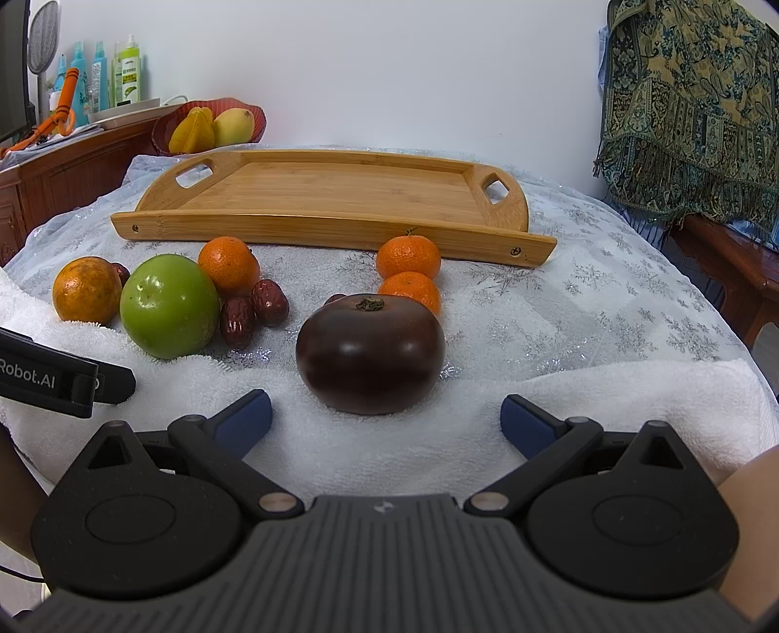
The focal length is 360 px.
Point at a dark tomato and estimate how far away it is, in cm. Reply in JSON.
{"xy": [369, 352], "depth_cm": 13.6}
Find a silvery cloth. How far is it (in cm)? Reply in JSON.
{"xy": [608, 311], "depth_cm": 23.5}
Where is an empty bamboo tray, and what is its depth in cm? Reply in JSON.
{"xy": [336, 194], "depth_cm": 35.0}
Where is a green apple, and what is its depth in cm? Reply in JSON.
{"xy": [169, 306], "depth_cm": 15.5}
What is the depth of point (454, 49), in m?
0.60
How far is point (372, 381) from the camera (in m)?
0.14
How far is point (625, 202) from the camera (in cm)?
56.1
